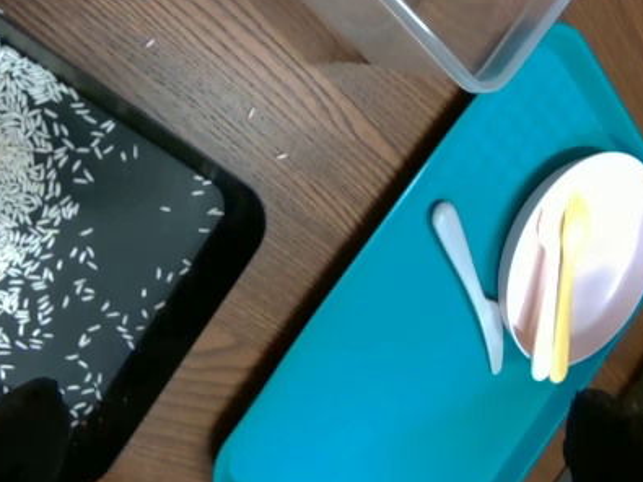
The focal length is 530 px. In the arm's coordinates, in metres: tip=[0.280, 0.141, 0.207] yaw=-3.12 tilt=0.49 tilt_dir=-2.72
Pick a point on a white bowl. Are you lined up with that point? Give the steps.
White bowl: at (611, 178)
Where the gripper would land: (136, 184)
Error right in the image ≈ 0.368 m
Error up in the image ≈ -0.022 m
Image right, in the arm's axes = (cos(yaw), sin(yaw)) = (cos(-3.12), sin(-3.12)) = (-1.000, -0.022)
Image up, in the arm's axes = (-sin(yaw), cos(yaw)) = (0.022, -1.000)
Move = error right × image right + error up × image up = 0.368 × (-1.000, -0.022) + (-0.022) × (0.022, -1.000) = (-0.368, 0.014) m
New position = tip + move = (0.280, 0.141) + (-0.368, 0.014) = (-0.088, 0.155) m
Distance to move = √((-0.368)² + 0.014²) = 0.368 m
Lined up (within 0.02 m)? 0.368 ≥ 0.02, so no
